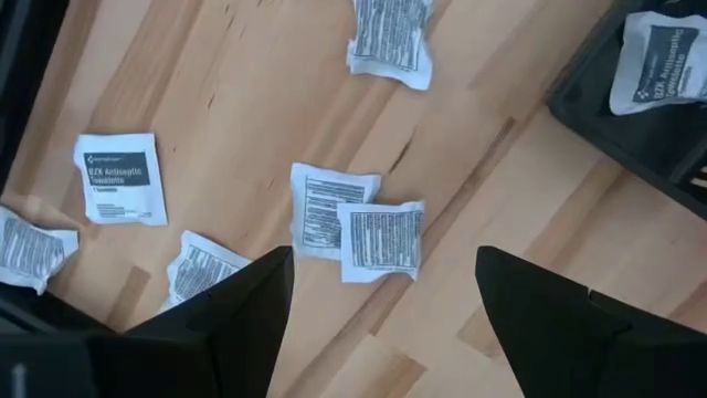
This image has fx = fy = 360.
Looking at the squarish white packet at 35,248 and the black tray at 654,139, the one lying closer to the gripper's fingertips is the black tray.
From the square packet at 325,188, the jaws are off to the right as seen in the photo.
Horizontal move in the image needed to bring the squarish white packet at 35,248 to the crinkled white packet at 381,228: right.
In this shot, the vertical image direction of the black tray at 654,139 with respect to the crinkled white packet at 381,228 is up.
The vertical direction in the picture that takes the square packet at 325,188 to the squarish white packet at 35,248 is down.
